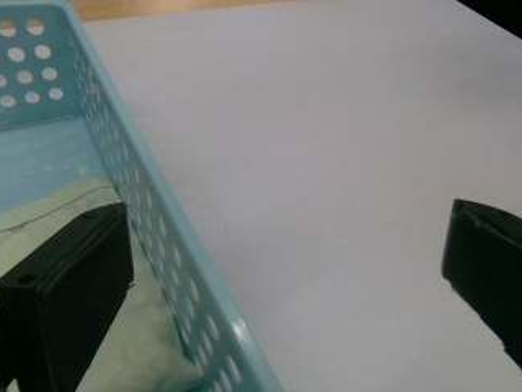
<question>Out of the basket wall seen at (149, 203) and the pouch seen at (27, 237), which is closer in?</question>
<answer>The basket wall, it seems.</answer>
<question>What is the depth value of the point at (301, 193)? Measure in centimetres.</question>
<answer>Its depth is about 26.0 centimetres.</answer>
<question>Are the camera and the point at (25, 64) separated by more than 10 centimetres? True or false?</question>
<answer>true</answer>
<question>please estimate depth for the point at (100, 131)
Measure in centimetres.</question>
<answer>The camera is 20.7 centimetres from the point at (100, 131).</answer>
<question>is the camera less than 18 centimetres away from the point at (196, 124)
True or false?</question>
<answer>false</answer>
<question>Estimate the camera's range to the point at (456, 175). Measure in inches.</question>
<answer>Approximately 12.0 inches.</answer>
